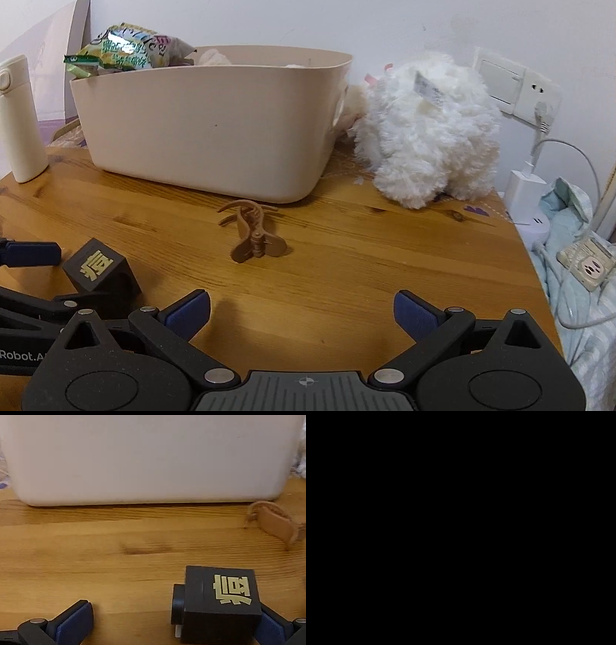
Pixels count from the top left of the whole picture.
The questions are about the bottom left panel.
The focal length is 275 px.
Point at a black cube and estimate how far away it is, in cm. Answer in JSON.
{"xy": [220, 606], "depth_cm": 12.5}
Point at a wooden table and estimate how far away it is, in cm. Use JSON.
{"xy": [61, 552], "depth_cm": 20.9}
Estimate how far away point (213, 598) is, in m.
0.13
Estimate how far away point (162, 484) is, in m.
0.23
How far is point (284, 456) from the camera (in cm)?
21.7
